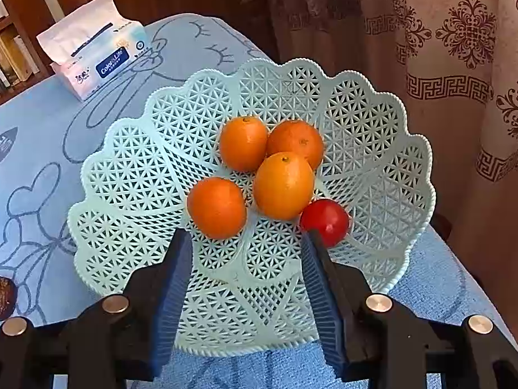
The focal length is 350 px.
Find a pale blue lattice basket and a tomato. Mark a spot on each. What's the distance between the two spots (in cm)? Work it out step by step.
Pale blue lattice basket: pixel (246, 303), depth ≈ 17.9 cm
Tomato: pixel (324, 216), depth ≈ 18.9 cm
Gap across the image ≈ 6.5 cm
Depth gap = 18.9 - 17.9 = 1.0 cm
Total distance = √(gap across the image² + depth gap²) = √(6.5² + 1.0²) = 6.6 cm
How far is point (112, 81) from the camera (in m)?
0.421
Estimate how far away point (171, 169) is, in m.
0.256
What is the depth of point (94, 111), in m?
0.376
